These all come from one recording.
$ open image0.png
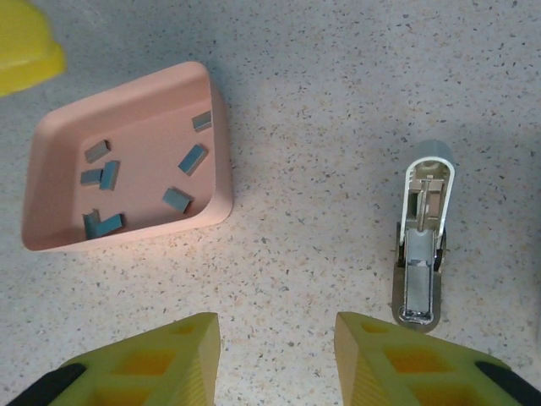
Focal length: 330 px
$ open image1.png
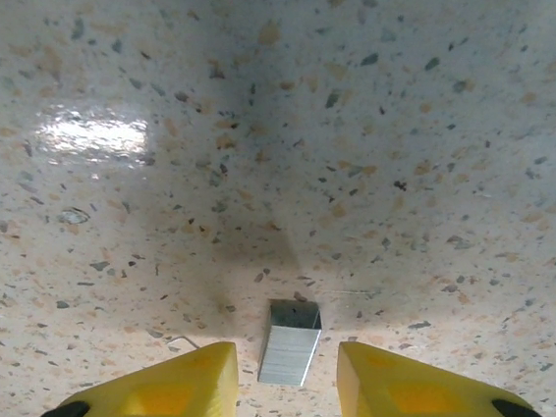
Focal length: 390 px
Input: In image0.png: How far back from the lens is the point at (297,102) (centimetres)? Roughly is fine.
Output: The point at (297,102) appears at a camera distance of 27 cm.
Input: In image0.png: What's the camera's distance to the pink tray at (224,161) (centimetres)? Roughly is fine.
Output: As far as I can tell, the pink tray at (224,161) is 25 cm from the camera.
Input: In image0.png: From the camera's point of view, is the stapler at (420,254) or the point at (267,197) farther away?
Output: Depth comparison of the point at (267,197) and the stapler at (420,254): the farther is the point at (267,197).
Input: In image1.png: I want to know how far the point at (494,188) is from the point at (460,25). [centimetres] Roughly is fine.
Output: The distance from the point at (494,188) to the point at (460,25) is 3 cm.
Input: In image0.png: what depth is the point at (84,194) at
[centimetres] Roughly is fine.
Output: The range from the camera to the point at (84,194) is 31 cm.
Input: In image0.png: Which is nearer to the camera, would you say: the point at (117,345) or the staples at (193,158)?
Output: Of the point at (117,345) and the staples at (193,158), the one in front from the camera's view is the point at (117,345).
